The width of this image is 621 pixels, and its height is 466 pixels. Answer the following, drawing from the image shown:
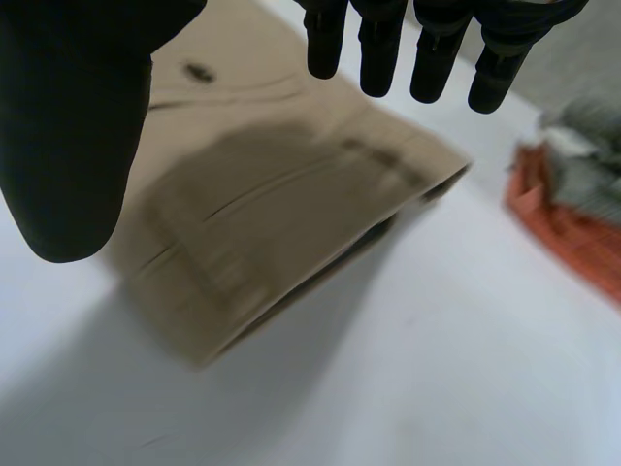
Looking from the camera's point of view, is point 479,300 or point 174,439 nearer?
point 174,439

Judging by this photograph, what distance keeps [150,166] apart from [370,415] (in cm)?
16.5

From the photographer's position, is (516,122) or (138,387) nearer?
(138,387)

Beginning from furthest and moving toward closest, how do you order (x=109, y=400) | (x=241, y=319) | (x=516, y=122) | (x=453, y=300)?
1. (x=516, y=122)
2. (x=453, y=300)
3. (x=241, y=319)
4. (x=109, y=400)

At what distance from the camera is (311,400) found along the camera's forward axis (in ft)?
0.521

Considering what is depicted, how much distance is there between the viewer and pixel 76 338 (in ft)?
0.456

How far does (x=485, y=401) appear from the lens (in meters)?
0.195

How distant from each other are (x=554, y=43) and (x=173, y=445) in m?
0.729

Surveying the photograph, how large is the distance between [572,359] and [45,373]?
28.7 cm

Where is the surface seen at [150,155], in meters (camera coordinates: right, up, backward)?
(-0.087, 0.041, -0.211)

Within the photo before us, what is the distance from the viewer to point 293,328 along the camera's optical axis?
177 millimetres

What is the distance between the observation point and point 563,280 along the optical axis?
0.997 feet

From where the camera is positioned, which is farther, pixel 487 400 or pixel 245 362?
pixel 487 400

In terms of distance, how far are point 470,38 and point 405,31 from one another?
4.65 inches

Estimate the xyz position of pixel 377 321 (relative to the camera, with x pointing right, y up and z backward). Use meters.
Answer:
(0.037, -0.048, -0.200)

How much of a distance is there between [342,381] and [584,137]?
314 millimetres

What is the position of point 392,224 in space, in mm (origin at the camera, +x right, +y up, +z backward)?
(57, 3, -256)

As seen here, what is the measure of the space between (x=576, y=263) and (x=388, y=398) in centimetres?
23.6

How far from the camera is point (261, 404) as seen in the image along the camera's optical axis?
0.150 metres

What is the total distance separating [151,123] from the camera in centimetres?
22.6

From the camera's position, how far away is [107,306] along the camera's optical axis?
0.151 metres

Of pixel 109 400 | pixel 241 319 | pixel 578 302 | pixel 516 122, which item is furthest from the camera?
pixel 516 122

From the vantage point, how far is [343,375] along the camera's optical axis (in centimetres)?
17.2
